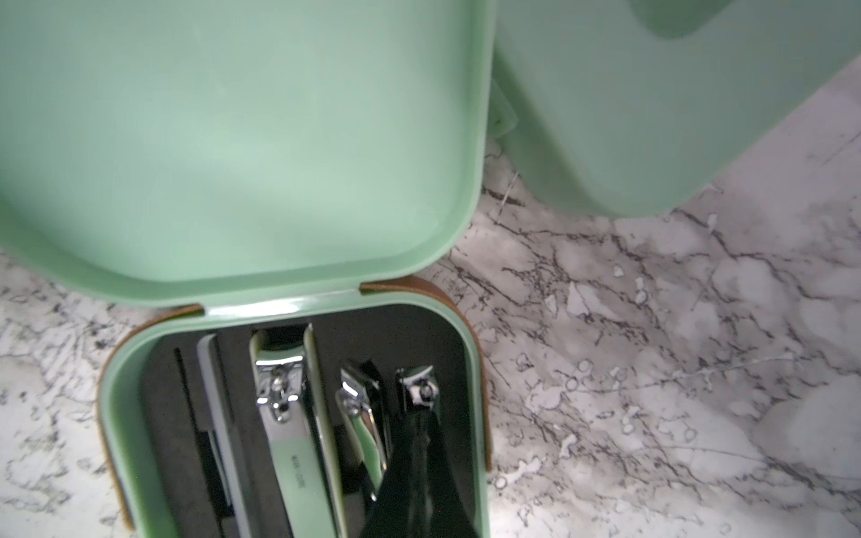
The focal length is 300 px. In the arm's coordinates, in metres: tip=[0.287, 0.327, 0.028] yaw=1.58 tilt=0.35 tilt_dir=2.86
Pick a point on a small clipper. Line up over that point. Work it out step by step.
Small clipper: pixel (414, 383)
Going straight down, the gripper lands at: (417, 400)
Offset right in the picture ≈ -0.003 m
Offset up in the picture ≈ 0.014 m
Picture right, in the arm's axes = (cos(yaw), sin(yaw)) = (cos(1.58), sin(1.58)) = (-0.009, 1.000)
Picture up, in the arm's axes = (-sin(yaw), cos(yaw)) = (-1.000, -0.009)
Move = offset right × picture right + offset up × picture up = -0.003 × (-0.009, 1.000) + 0.014 × (-1.000, -0.009) = (-0.014, -0.003) m
New position = tip + move = (0.287, 0.327) + (-0.014, -0.003) = (0.273, 0.324) m
Distance to move = √((-0.014)² + (-0.003)²) = 0.014 m
Lined up to begin with (within 0.02 m)? 0.014 < 0.02, so yes
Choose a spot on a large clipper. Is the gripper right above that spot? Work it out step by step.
Large clipper: pixel (289, 429)
Going straight down, the gripper lands at: (417, 400)
Offset right in the picture ≈ -0.041 m
Offset up in the picture ≈ 0.002 m
Picture right, in the arm's axes = (cos(yaw), sin(yaw)) = (cos(1.58), sin(1.58)) = (-0.009, 1.000)
Picture up, in the arm's axes = (-sin(yaw), cos(yaw)) = (-1.000, -0.009)
Move = offset right × picture right + offset up × picture up = -0.041 × (-0.009, 1.000) + 0.002 × (-1.000, -0.009) = (-0.002, -0.041) m
New position = tip + move = (0.287, 0.327) + (-0.002, -0.041) = (0.285, 0.286) m
Distance to move = √((-0.002)² + (-0.041)²) = 0.041 m
Lined up (within 0.02 m)? 0.041 ≥ 0.02, so no
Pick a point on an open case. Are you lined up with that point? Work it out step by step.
Open case: pixel (110, 419)
Going straight down, the gripper lands at: (417, 400)
Offset right in the picture ≈ -0.086 m
Offset up in the picture ≈ 0.012 m (measured parallel to the ground, though from here the point appears below the landing spot)
Picture right, in the arm's axes = (cos(yaw), sin(yaw)) = (cos(1.58), sin(1.58)) = (-0.009, 1.000)
Picture up, in the arm's axes = (-sin(yaw), cos(yaw)) = (-1.000, -0.009)
Move = offset right × picture right + offset up × picture up = -0.086 × (-0.009, 1.000) + 0.012 × (-1.000, -0.009) = (-0.011, -0.086) m
New position = tip + move = (0.287, 0.327) + (-0.011, -0.086) = (0.276, 0.241) m
Distance to move = √((-0.011)² + (-0.086)²) = 0.087 m
Lined up (within 0.02 m)? 0.087 ≥ 0.02, so no
